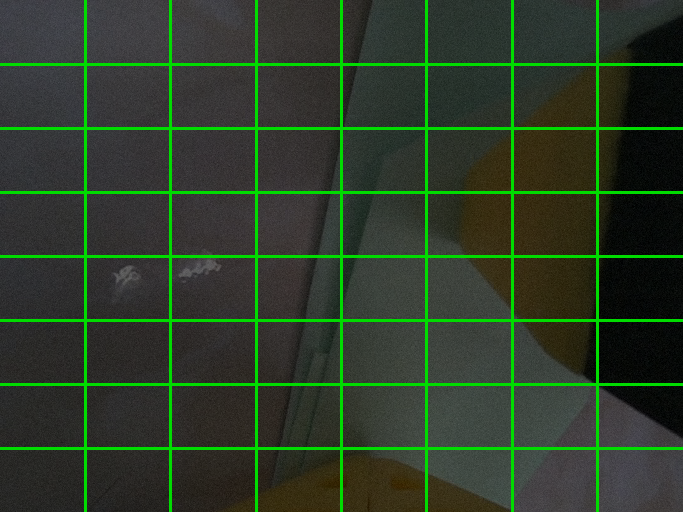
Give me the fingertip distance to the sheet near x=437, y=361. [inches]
1 in
